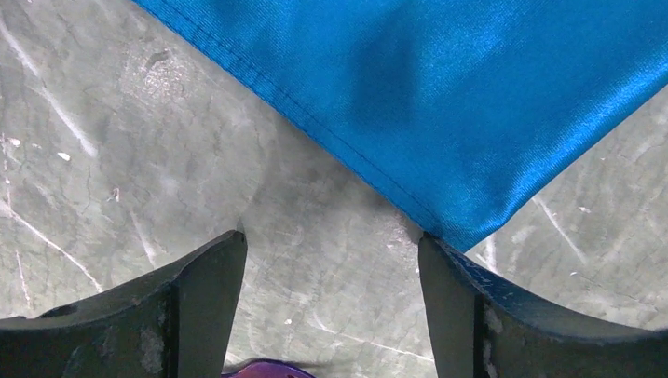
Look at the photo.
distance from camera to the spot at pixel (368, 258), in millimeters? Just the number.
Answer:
156
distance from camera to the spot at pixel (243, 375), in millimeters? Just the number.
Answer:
186
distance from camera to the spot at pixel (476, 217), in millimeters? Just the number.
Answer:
138
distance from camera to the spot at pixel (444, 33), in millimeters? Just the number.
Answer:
116
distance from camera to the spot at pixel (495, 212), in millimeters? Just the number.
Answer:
137
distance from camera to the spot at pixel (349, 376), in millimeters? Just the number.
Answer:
187
